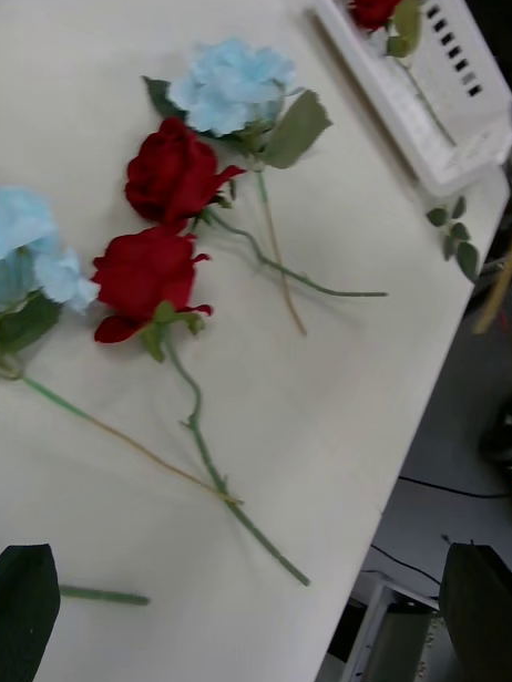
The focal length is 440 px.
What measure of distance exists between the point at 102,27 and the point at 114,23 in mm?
16

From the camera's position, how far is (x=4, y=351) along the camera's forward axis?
0.830 ft

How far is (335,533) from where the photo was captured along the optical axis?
41.4 cm

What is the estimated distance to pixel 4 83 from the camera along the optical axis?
319mm

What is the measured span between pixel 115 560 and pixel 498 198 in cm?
98.2

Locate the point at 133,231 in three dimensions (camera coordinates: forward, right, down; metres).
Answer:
(0.356, -0.101, -0.090)

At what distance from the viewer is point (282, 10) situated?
577 mm

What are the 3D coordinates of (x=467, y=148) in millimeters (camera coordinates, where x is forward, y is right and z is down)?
(759, 369, -337)

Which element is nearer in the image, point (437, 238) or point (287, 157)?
point (287, 157)

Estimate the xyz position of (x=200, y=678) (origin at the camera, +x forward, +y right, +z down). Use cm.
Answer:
(30.3, -4.0, 24.0)

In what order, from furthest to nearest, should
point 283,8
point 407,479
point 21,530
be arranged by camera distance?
point 407,479
point 283,8
point 21,530

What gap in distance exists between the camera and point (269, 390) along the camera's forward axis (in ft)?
1.329

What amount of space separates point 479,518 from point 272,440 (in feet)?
6.429

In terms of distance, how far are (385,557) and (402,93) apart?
1.441 m

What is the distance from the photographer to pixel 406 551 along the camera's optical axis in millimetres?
1595

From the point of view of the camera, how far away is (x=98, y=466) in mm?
296

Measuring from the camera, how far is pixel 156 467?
0.321 m

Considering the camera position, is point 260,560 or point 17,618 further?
point 260,560

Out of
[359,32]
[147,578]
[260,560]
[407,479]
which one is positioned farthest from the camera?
[407,479]

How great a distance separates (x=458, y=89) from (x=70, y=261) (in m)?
0.814

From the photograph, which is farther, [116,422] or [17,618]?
[116,422]

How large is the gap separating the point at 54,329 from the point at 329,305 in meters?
0.293

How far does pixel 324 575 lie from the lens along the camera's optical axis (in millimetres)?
394
